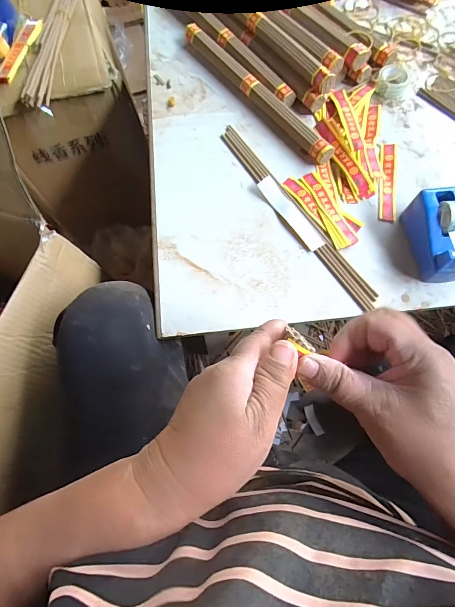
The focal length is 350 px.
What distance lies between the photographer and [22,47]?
0.60m

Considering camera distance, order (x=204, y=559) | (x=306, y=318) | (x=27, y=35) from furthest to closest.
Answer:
(x=27, y=35)
(x=306, y=318)
(x=204, y=559)

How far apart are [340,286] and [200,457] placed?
0.29 meters

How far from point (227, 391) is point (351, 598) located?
4.29 inches

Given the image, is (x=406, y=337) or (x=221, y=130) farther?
(x=221, y=130)

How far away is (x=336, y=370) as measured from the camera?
8.22 inches

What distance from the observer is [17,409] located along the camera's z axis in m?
0.45

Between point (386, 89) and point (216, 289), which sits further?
point (386, 89)

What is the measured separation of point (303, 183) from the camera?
46.1cm

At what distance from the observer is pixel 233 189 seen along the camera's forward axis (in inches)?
18.30

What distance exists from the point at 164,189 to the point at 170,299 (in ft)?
0.51

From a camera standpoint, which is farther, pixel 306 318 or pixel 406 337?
pixel 306 318

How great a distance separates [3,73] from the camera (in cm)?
57.3

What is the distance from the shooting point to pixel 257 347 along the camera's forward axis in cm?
21.5

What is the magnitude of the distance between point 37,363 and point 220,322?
261mm

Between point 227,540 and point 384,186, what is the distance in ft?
1.46

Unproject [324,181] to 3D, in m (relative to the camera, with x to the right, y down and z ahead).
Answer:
(0.127, -0.159, 0.456)

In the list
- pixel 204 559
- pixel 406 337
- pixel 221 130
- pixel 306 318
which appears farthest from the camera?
pixel 221 130

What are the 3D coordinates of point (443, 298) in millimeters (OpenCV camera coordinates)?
(250, -6, 404)

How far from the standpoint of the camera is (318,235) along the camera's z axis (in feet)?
1.43

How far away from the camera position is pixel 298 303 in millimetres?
407

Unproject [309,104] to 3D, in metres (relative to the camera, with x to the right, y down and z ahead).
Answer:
(0.116, -0.284, 0.496)

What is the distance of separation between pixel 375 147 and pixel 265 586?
50.7 cm
